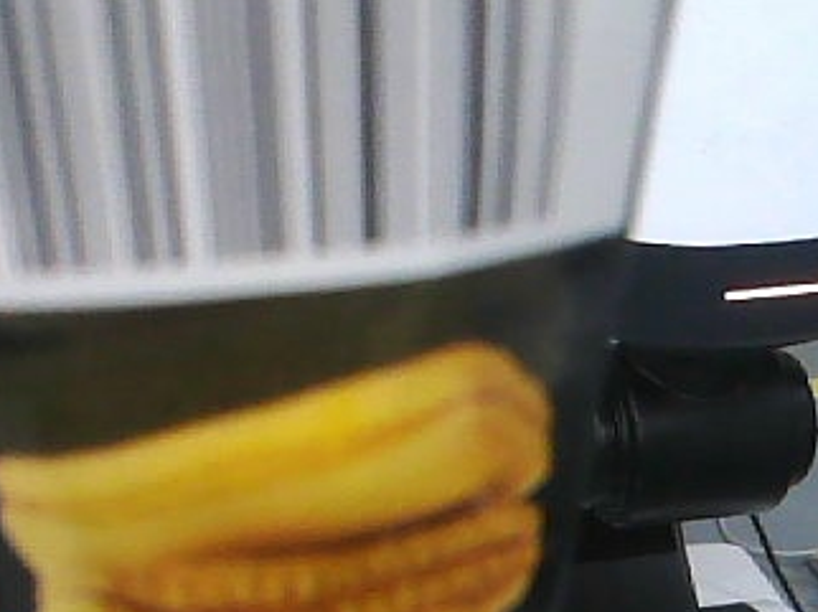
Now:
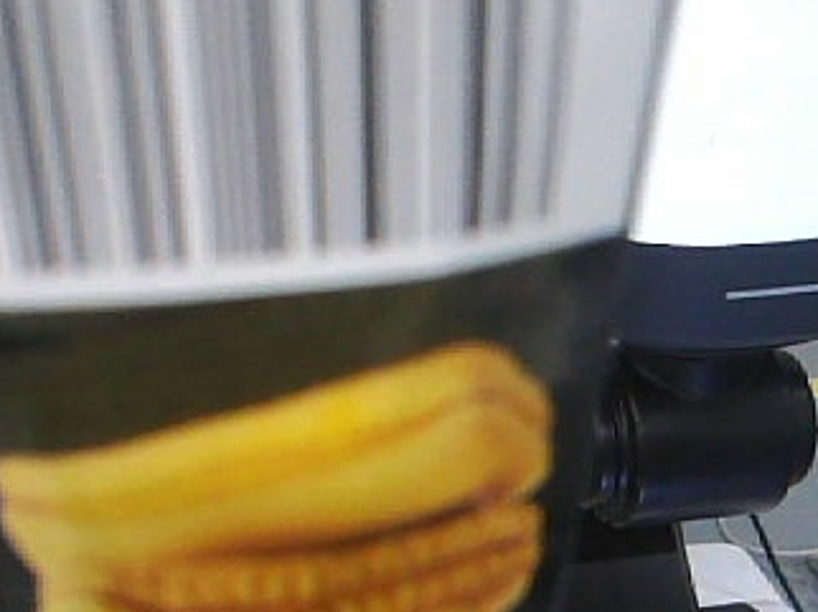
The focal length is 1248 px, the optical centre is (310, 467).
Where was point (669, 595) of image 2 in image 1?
[668, 595]
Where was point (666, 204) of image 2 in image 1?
[666, 204]
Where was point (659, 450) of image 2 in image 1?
[659, 450]
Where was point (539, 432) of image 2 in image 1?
on the gripper
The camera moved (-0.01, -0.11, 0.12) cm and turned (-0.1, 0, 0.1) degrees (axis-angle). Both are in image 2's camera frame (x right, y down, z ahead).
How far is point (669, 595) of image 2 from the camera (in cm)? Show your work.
Same point in image 1: (668, 595)
Lens distortion: small
With the camera's turn undone = (668, 595) rotated by (0.1, 0, -0.1) degrees = (668, 592)
Shift in y = 592 - 595 = -3 px, too small to triangulate
Depth by eye ≈ 100.1 cm
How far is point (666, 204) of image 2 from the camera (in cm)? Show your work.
Same point in image 1: (666, 204)
Lens distortion: small
With the camera's turn undone = (666, 204) rotated by (0.1, 0, -0.1) degrees = (666, 201)
Shift in y = 201 - 204 = -3 px, too small to triangulate
Depth by eye ≈ 61.4 cm
